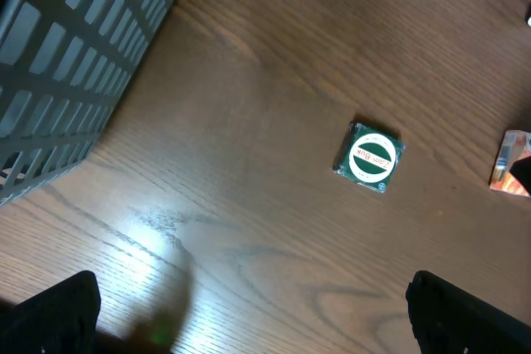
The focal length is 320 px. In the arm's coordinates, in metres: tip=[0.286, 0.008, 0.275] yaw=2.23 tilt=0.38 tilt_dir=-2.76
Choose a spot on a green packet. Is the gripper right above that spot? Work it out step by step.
Green packet: pixel (365, 163)
Spot straight below the gripper: (223, 184)
Error right in the image ≈ 0.160 m
Error up in the image ≈ 0.027 m
Image right, in the arm's axes = (cos(yaw), sin(yaw)) = (cos(2.23), sin(2.23)) = (-0.612, 0.790)
Image up, in the arm's axes = (-sin(yaw), cos(yaw)) = (-0.790, -0.612)
Move = error right × image right + error up × image up = 0.160 × (-0.612, 0.790) + 0.027 × (-0.790, -0.612) = (-0.119, 0.110) m
Goal = tip + move = (0.286, 0.008) + (-0.119, 0.110) = (0.167, 0.118) m
Distance to move = √((-0.119)² + 0.110²) = 0.162 m
Lined up (within 0.02 m)? 0.162 ≥ 0.02, so no
